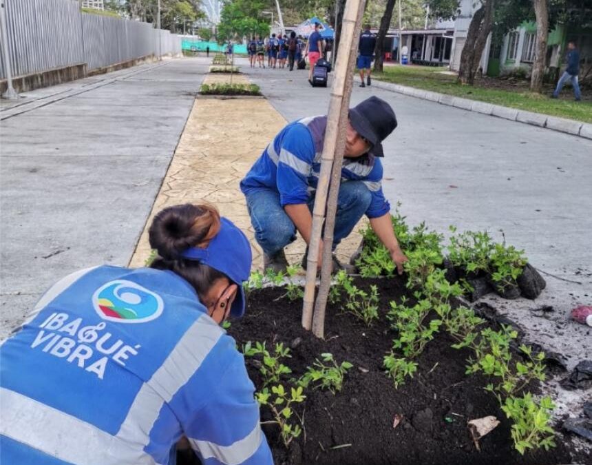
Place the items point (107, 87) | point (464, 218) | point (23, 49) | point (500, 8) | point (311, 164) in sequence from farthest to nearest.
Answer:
point (500, 8)
point (107, 87)
point (23, 49)
point (464, 218)
point (311, 164)

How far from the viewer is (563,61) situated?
23.5 meters

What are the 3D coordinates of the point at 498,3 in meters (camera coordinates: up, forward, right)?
(8.22, 20.62, 7.24)

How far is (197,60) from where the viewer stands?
1716 inches

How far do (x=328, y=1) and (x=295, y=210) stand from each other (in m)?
41.4

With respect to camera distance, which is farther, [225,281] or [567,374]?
[567,374]

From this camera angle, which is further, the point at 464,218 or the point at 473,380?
the point at 464,218

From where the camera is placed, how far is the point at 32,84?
1388cm

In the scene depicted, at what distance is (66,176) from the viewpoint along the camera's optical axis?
5727 millimetres

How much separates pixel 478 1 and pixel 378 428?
1064 inches

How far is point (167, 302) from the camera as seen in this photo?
1.34 meters

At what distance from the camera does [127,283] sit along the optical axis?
4.54 feet

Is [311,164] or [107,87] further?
[107,87]

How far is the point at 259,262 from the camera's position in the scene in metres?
3.73

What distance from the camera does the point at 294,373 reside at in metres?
2.29

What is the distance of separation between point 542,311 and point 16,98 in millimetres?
11598

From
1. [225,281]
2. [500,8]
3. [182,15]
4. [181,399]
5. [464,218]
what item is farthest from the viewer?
[182,15]

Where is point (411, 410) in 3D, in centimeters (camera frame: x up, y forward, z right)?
(-66, 213, 43)

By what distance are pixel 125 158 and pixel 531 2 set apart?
19192 mm

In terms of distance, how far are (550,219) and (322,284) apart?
126 inches

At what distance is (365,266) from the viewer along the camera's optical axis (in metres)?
3.24

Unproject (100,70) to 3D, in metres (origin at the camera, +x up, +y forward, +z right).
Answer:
(6.18, 21.98, -7.46)

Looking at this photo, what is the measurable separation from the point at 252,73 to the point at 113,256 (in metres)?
24.6
